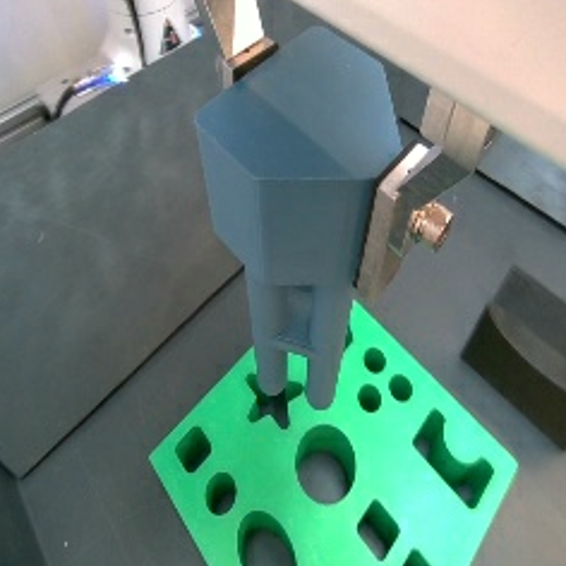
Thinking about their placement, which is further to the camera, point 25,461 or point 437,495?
point 25,461

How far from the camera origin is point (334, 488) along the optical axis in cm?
34.8

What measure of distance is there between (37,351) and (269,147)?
337mm

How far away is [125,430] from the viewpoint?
387 mm

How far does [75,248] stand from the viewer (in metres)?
0.369

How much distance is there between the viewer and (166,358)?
0.426 m

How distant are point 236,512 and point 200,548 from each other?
3.3 centimetres

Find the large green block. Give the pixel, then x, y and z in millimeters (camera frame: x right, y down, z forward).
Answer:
(257, 473), at (-21, 121, 314)

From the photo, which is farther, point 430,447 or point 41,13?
point 41,13

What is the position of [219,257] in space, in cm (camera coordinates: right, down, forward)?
(-7.8, -2.3, 46.2)

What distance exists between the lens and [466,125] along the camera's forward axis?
0.089 meters

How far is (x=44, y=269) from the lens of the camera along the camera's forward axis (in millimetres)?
354

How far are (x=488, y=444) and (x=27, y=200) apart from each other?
444 millimetres

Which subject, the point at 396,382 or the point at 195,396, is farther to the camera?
the point at 195,396

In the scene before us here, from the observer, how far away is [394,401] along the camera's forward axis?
1.120 feet

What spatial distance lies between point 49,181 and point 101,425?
19.0 centimetres

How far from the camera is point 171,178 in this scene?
0.421 meters

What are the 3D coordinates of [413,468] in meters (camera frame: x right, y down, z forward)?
(0.110, 0.118, 0.313)
